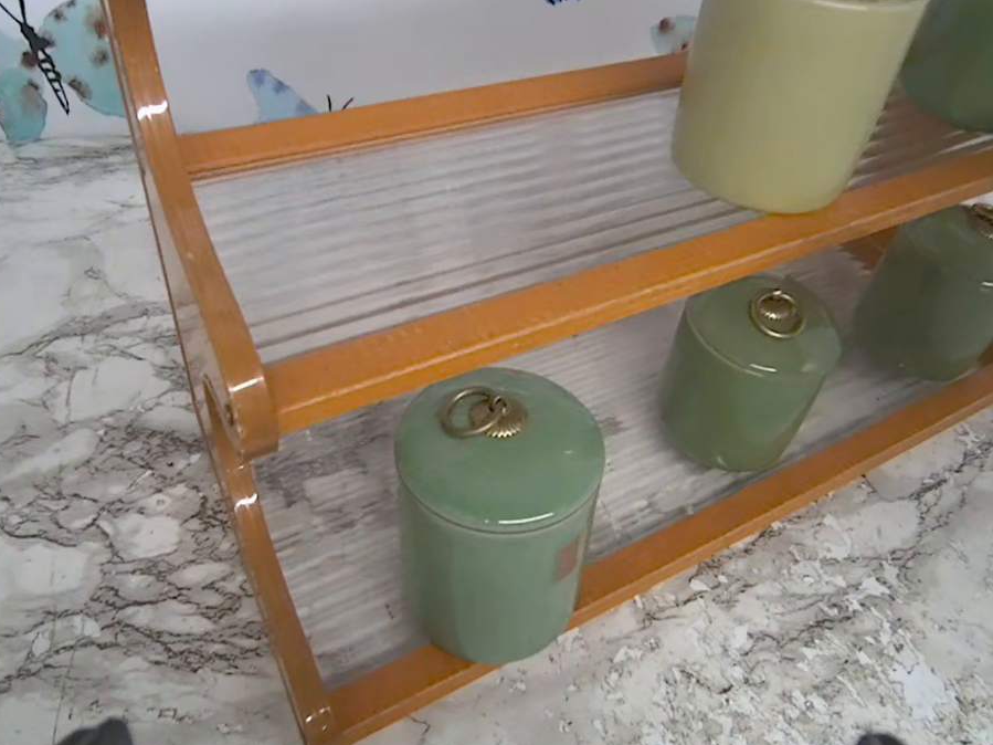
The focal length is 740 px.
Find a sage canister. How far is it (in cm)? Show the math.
Position in the image: (497, 439)
Edge pixels: (400, 496), (587, 535)
Size in the image = sqrt((587 - 400)^2 + (535 - 496)^2) = 191 px
Real size ≈ 6.8 cm
Distance from the camera = focal length * real size / size in the image = 740 * 6.8 / 191 = 26.3 cm
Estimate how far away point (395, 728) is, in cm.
30.8
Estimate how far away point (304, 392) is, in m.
0.218
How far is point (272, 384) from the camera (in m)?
0.219
